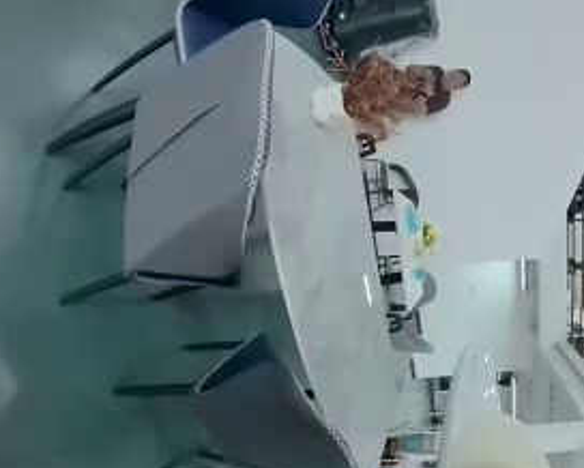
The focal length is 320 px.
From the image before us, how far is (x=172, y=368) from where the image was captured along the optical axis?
122.0cm

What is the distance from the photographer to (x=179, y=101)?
0.573 metres

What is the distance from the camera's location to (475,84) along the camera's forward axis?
315.9 cm

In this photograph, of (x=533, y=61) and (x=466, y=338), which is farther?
(x=466, y=338)

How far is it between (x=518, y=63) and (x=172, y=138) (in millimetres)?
3831

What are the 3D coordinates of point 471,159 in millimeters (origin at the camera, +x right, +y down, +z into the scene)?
(1804, -901, 3220)

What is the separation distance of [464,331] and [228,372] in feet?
19.384

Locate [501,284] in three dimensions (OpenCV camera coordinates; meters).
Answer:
(3.776, 0.754, 5.126)

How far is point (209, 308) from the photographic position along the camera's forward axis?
147.2 cm

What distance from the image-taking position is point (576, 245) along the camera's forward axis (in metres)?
4.095

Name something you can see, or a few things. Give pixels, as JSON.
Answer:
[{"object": "food", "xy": [501, 466]}]

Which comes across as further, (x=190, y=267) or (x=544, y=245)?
(x=544, y=245)

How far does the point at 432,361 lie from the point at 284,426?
244.12 inches

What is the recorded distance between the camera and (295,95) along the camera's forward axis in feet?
2.582

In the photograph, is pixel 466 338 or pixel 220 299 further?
pixel 466 338

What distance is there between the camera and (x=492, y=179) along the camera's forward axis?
3134mm

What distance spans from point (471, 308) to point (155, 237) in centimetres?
607.6

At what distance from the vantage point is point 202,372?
4.301ft
